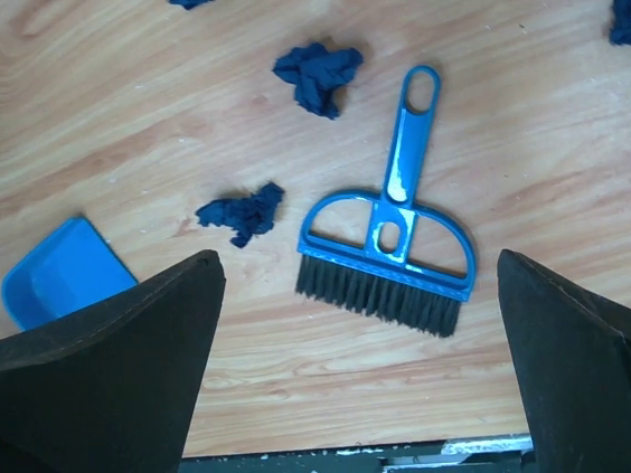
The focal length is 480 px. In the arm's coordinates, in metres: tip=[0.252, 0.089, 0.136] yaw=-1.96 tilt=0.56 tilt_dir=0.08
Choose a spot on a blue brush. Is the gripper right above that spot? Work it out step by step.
Blue brush: pixel (364, 277)
Where the gripper would land: (414, 154)
Gap right in the image ≈ -0.029 m
Gap up in the image ≈ -0.081 m
Image right, in the arm's axes = (cos(yaw), sin(yaw)) = (cos(-1.96), sin(-1.96)) = (-0.379, -0.925)
Image up, in the arm's axes = (-sin(yaw), cos(yaw)) = (0.925, -0.379)
Move = gap right × image right + gap up × image up = -0.029 × (-0.379, -0.925) + (-0.081) × (0.925, -0.379) = (-0.064, 0.058) m
New position = tip + move = (0.252, 0.089) + (-0.064, 0.058) = (0.188, 0.147) m
Distance to move = √((-0.064)² + 0.058²) = 0.086 m
Lined up (within 0.02 m)? 0.086 ≥ 0.02, so no
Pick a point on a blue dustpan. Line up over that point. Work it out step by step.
Blue dustpan: pixel (71, 272)
Where the gripper would land: (414, 154)
Gap right in the image ≈ -0.270 m
Gap up in the image ≈ -0.115 m
Image right, in the arm's axes = (cos(yaw), sin(yaw)) = (cos(-1.96), sin(-1.96)) = (-0.379, -0.925)
Image up, in the arm's axes = (-sin(yaw), cos(yaw)) = (0.925, -0.379)
Move = gap right × image right + gap up × image up = -0.270 × (-0.379, -0.925) + (-0.115) × (0.925, -0.379) = (-0.004, 0.293) m
New position = tip + move = (0.252, 0.089) + (-0.004, 0.293) = (0.248, 0.382) m
Distance to move = √((-0.004)² + 0.293²) = 0.293 m
Lined up before the move (within 0.02 m)? 0.293 ≥ 0.02, so no
